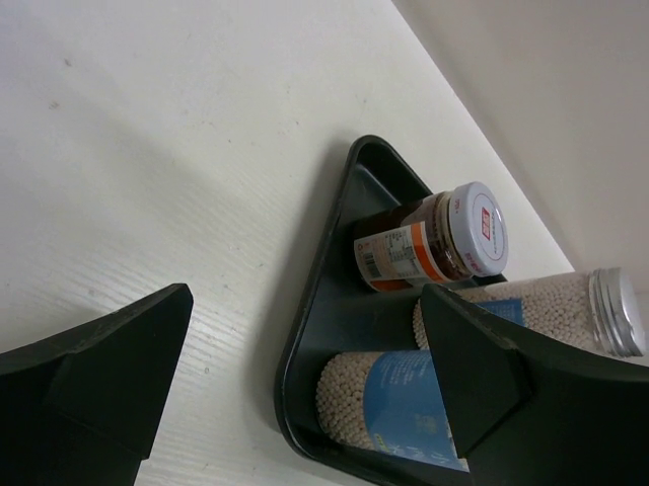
Along the viewing direction, how far away is pixel (613, 308)? Answer in inches. Digits only.
=> 9.4
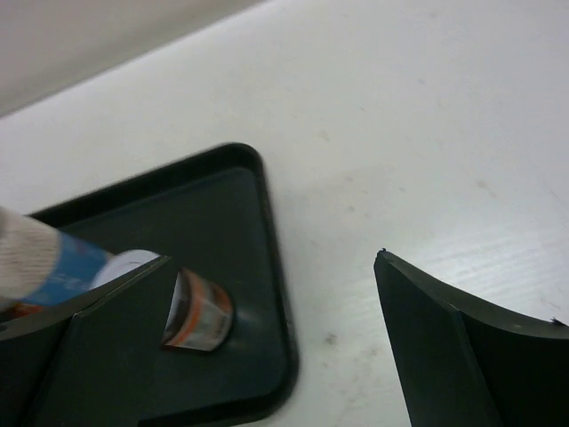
Along the viewing direction, how far away is pixel (90, 131)? Answer in inches. Digits only.
=> 17.9
